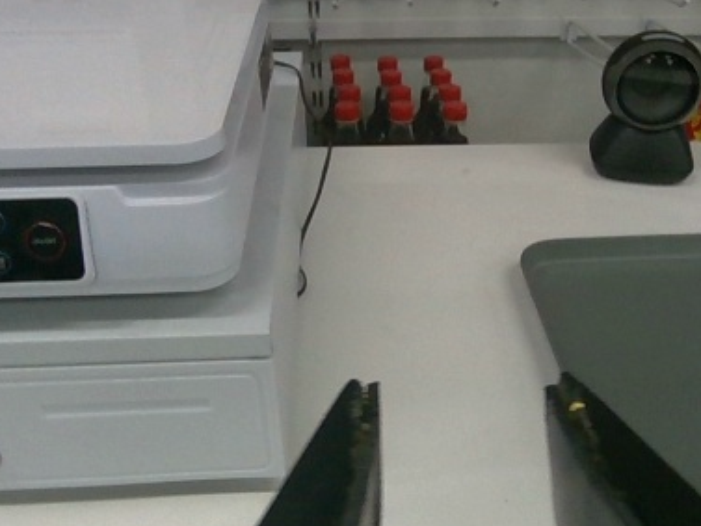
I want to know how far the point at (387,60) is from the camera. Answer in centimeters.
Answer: around 110.7 centimetres
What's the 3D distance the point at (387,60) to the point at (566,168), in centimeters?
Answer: around 46.4 centimetres
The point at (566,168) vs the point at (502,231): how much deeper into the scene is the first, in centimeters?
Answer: around 9.9 centimetres
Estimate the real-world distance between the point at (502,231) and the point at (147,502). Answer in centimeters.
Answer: around 35.6 centimetres
